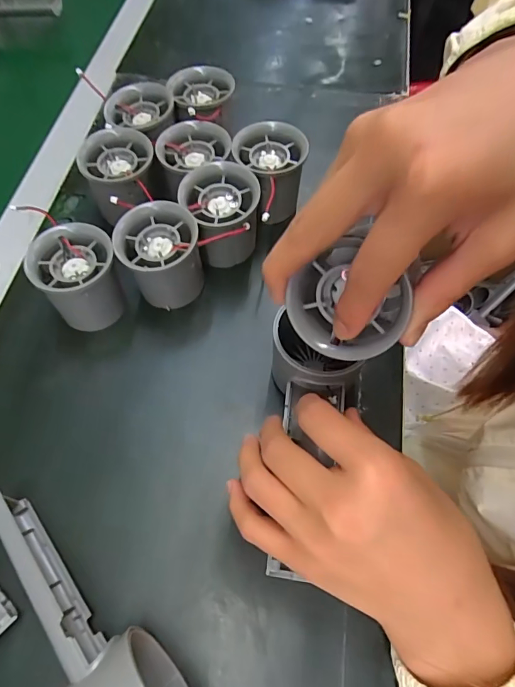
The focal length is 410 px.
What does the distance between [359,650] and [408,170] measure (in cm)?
22.2

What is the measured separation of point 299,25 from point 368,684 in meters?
0.615

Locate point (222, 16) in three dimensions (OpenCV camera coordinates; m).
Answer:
(-0.043, -0.380, 0.511)

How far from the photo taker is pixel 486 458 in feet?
0.811

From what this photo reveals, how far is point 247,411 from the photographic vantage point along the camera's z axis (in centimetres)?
27.0

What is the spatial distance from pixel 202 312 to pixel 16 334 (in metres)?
0.138

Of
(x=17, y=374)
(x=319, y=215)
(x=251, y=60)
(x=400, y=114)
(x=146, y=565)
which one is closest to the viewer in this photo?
(x=400, y=114)

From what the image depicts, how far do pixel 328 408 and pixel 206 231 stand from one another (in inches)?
6.15

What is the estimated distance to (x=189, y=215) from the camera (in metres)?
0.285

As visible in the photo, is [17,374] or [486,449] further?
[17,374]

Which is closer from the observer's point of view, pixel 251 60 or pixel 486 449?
pixel 486 449

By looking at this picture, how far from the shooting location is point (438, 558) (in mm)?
163

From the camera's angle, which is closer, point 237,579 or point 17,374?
point 237,579

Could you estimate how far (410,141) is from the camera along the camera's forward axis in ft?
0.456

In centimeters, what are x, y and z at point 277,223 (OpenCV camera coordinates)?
(1.6, -9.7, 35.1)

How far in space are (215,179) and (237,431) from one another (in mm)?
183

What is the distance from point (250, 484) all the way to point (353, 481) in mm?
51

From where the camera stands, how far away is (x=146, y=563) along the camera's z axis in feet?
0.720

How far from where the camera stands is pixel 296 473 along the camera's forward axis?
18.3 cm

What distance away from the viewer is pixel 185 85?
1.214 feet

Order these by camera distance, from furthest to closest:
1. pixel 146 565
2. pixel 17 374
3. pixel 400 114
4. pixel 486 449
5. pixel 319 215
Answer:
pixel 17 374 > pixel 486 449 > pixel 146 565 > pixel 319 215 > pixel 400 114

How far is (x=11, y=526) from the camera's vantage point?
204mm

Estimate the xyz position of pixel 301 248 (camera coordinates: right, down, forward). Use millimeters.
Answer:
(18, -39, 177)
